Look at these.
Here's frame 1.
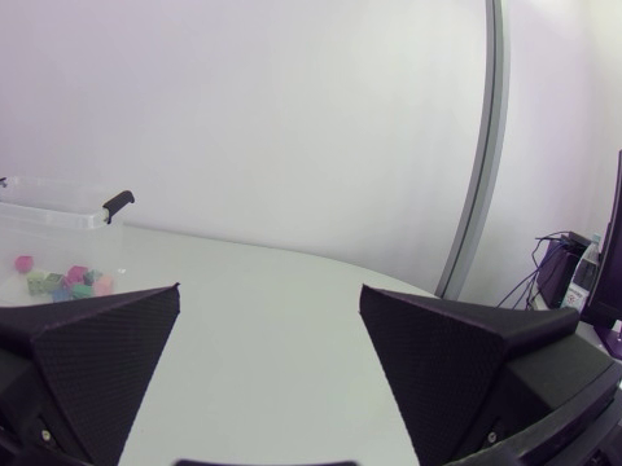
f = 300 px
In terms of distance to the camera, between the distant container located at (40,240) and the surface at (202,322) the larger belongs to the surface at (202,322).
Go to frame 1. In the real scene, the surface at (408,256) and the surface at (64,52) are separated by 128 centimeters, point to point.
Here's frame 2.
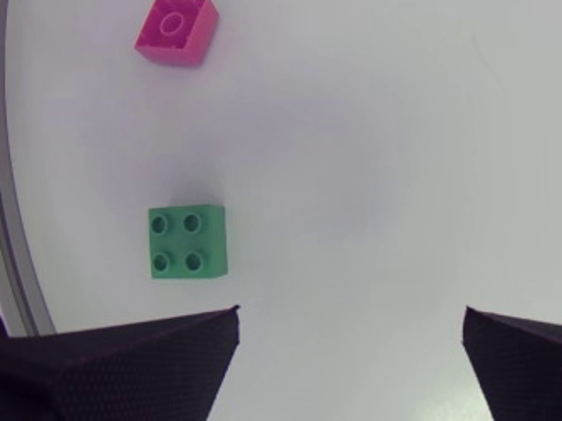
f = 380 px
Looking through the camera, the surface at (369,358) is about 16 centimeters away.
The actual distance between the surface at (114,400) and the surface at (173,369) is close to 2 centimeters.
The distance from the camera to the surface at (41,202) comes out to 20 centimeters.
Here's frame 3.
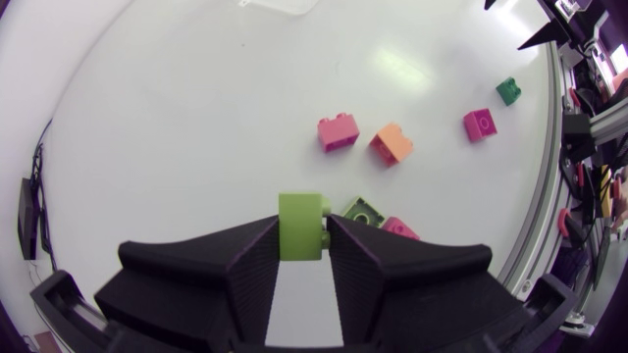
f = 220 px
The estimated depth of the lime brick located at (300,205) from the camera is 10 centimeters.
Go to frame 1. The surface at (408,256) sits 94 centimeters from the camera.
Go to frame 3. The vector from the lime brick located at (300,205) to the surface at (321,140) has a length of 10 centimeters.
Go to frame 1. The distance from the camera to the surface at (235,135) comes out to 72 centimeters.
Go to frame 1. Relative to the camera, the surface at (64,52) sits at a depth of 51 centimeters.
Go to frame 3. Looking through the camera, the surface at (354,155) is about 21 centimeters away.
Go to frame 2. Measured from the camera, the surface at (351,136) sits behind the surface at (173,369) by 10 centimeters.
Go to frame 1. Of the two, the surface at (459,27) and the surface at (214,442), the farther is the surface at (459,27).
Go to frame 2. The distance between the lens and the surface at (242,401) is 17 centimeters.
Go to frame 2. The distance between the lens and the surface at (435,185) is 16 centimeters.
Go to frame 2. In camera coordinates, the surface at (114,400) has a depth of 5 centimeters.
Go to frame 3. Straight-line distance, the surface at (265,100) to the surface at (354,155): 11 centimeters.
